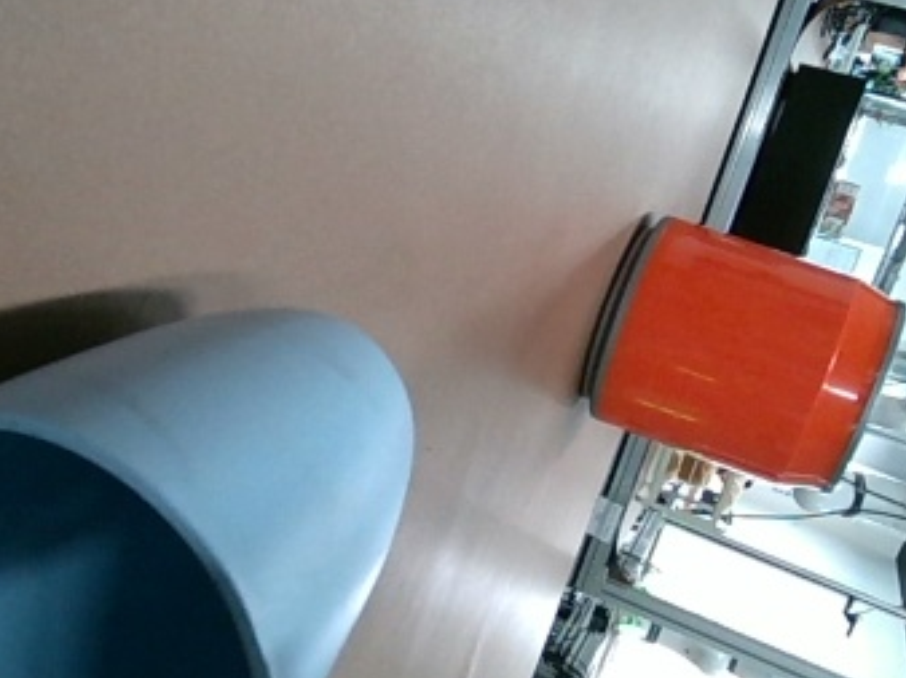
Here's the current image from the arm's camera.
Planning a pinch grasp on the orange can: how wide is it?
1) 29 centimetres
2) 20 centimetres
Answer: 2)
